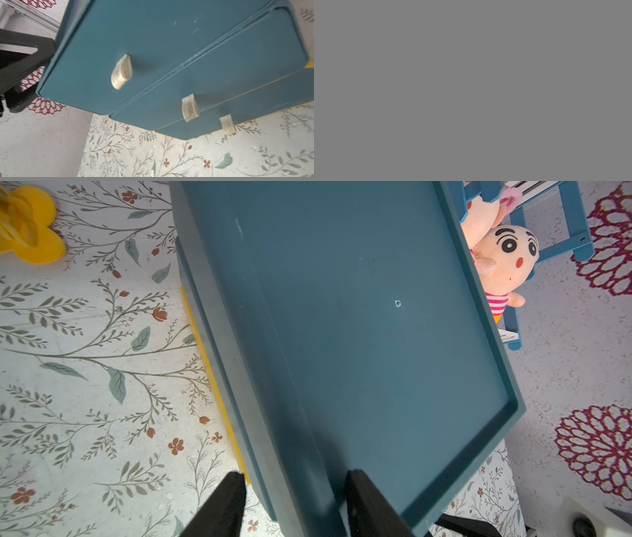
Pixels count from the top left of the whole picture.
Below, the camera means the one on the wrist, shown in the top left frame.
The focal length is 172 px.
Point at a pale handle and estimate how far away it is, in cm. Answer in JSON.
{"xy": [121, 71], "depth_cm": 11.5}
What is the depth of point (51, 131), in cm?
66.4
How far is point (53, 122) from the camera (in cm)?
67.5
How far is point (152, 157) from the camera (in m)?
0.349
